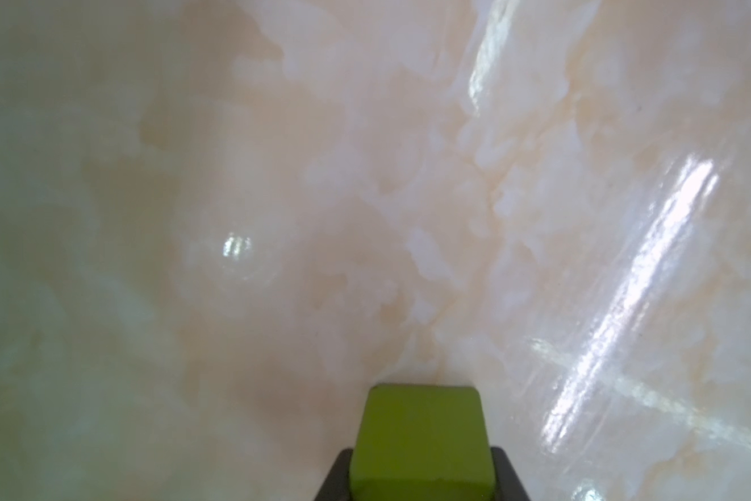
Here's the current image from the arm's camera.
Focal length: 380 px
> how far is the hand from the green block at column 421, row 462 at the finger tips
In centimeters, please. Roughly is fine.
Roughly 2 centimetres.
